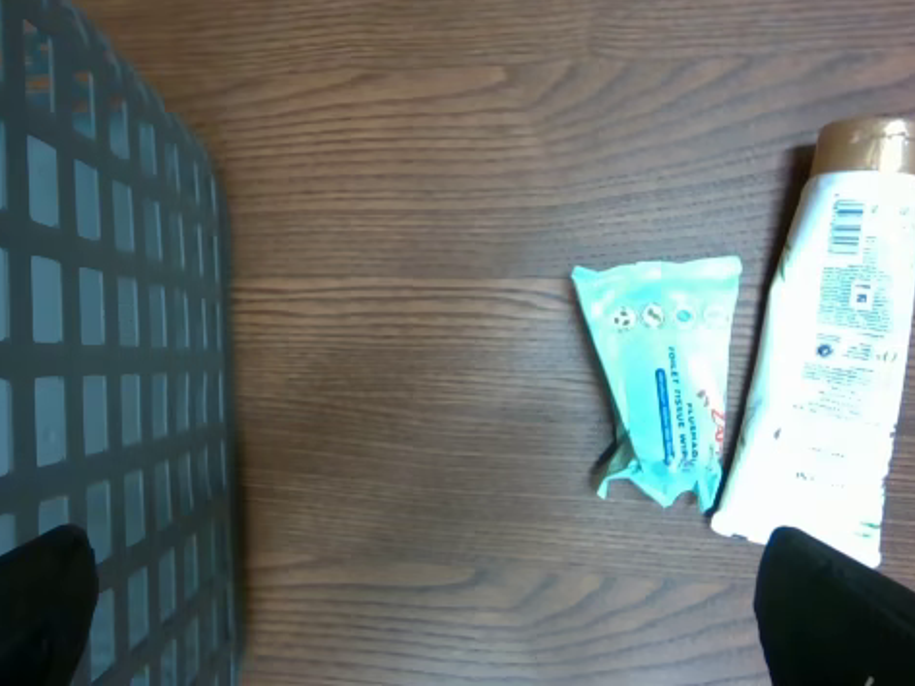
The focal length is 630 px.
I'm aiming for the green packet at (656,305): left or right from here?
right

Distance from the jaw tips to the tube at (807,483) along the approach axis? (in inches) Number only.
6.8

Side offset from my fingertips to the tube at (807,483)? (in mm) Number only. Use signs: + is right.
192

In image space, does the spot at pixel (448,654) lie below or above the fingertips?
below

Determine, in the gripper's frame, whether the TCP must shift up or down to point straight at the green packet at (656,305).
down

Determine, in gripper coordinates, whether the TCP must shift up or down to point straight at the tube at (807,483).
down

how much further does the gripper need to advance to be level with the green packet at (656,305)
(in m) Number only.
0.221

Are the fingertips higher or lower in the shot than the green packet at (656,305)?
lower

